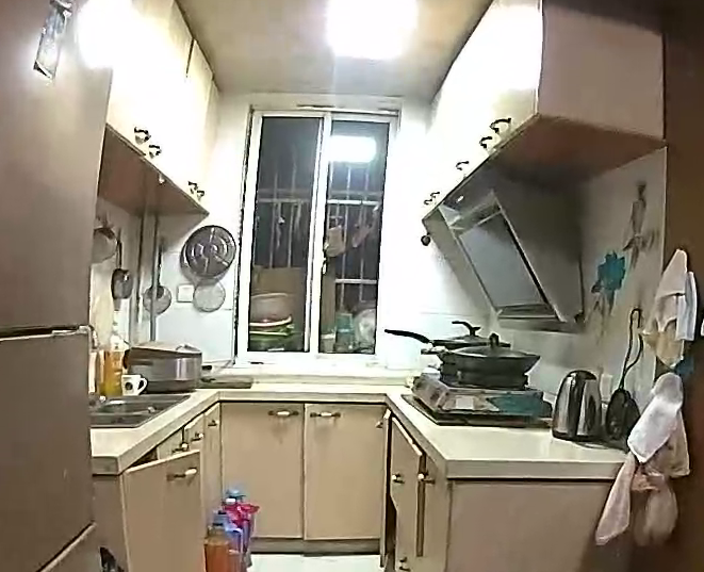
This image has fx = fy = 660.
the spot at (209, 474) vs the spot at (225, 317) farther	spot at (225, 317)
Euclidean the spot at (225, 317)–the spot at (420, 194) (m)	1.20
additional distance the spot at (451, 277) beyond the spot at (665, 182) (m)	1.74
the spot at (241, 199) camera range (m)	3.49
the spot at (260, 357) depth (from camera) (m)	3.51
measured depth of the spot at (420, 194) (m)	3.52
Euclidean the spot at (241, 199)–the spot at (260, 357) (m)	0.85
